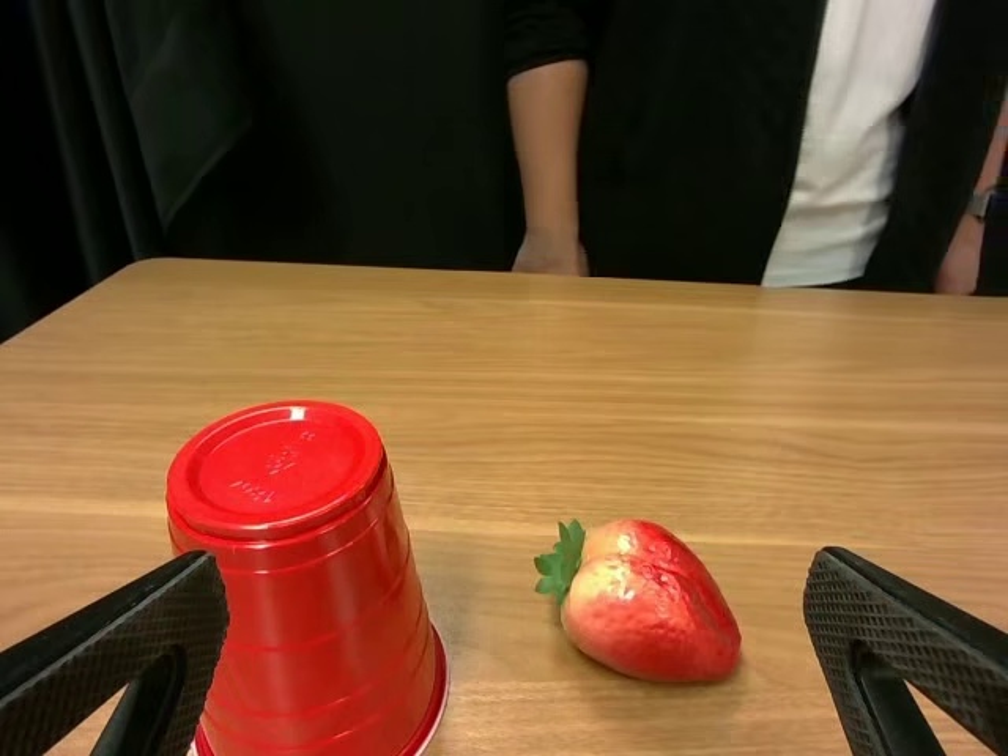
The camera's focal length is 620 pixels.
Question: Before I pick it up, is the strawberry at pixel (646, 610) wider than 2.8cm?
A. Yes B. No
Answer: A. Yes

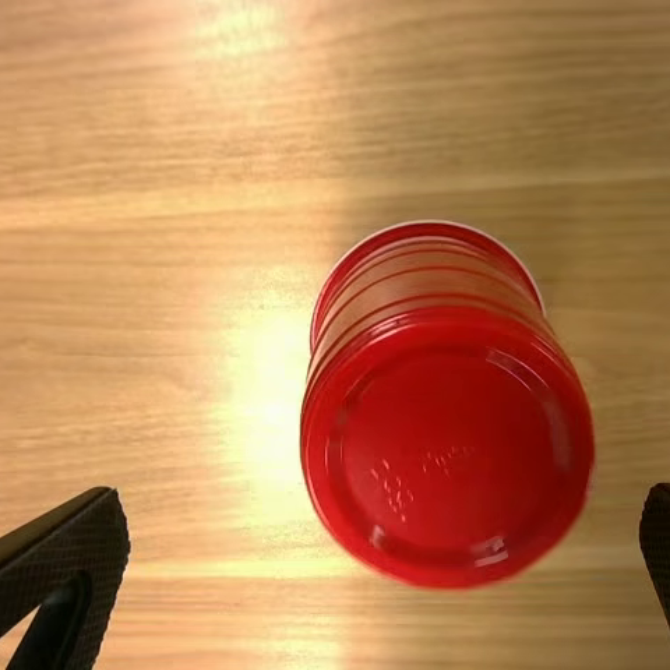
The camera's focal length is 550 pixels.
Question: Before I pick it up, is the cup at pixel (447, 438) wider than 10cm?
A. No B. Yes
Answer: A. No

